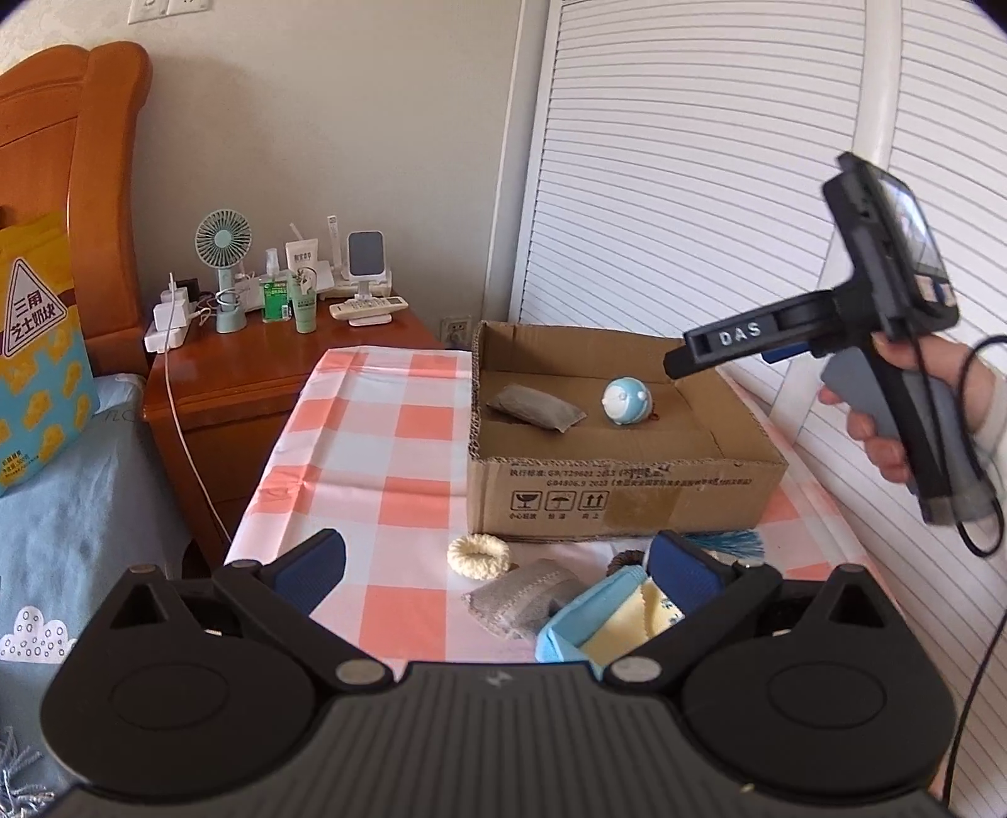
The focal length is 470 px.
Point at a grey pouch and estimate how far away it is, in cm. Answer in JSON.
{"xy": [529, 404], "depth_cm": 44.1}
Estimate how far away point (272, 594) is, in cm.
7.7
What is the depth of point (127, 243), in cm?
54.9
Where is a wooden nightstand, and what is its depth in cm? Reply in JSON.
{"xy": [236, 387], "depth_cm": 57.7}
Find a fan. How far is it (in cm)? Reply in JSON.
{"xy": [221, 234], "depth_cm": 63.6}
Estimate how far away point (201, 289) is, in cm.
79.6
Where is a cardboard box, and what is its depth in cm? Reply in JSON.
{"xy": [700, 467], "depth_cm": 31.2}
